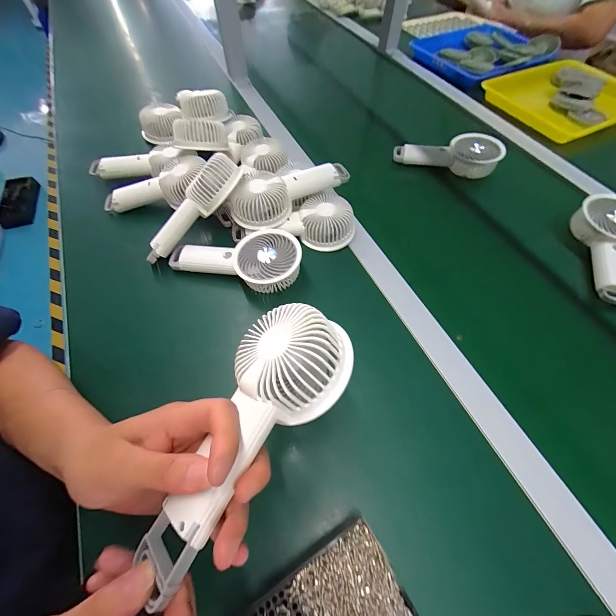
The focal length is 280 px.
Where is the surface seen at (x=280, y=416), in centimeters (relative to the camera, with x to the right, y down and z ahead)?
(-1.9, 7.4, 19.4)

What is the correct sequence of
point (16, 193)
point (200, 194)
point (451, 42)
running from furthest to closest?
point (16, 193) → point (451, 42) → point (200, 194)

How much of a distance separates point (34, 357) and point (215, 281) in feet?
0.682

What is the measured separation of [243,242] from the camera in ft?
1.290

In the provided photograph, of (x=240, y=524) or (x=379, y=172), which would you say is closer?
(x=240, y=524)

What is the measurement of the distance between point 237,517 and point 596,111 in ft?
3.197

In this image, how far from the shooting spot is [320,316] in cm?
21.7

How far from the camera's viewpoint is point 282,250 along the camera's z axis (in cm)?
37.6

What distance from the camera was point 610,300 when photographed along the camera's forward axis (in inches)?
15.16

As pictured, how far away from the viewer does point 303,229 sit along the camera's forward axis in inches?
16.45

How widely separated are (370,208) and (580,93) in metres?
0.501

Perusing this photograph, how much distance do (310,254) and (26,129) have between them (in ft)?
7.451

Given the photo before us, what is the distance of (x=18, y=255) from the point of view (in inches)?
49.73

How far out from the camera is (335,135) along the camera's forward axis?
111.5 cm

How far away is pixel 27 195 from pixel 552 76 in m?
2.088

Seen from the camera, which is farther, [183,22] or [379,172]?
[183,22]

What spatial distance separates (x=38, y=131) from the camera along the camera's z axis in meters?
1.630

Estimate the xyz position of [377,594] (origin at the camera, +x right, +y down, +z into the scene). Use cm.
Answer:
(5.5, 22.8, 22.6)

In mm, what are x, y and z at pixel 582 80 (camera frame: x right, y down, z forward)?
(587, -487, 606)

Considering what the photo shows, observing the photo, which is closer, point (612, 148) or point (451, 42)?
point (612, 148)

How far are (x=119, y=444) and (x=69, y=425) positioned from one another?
2.87 inches

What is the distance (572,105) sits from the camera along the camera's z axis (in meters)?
0.627

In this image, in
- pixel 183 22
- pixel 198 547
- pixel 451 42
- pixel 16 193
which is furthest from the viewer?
pixel 16 193
